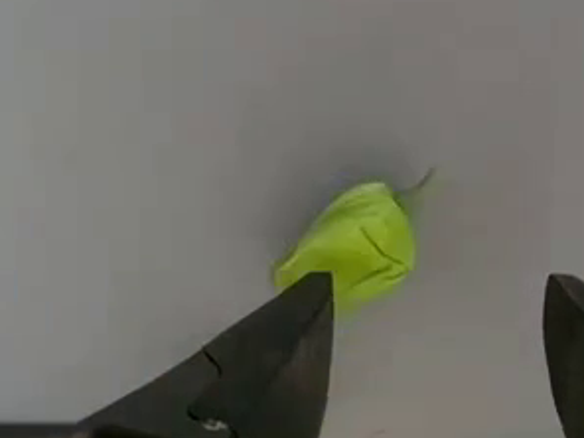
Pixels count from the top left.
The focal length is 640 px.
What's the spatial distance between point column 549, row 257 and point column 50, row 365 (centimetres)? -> 15.2 centimetres
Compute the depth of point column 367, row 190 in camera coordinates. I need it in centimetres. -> 16.3 centimetres
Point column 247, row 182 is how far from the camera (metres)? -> 0.173 metres
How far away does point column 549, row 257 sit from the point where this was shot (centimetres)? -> 17.9 centimetres
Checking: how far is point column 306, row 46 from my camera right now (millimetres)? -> 156 millimetres
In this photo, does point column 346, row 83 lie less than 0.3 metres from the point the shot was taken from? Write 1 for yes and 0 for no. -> 1
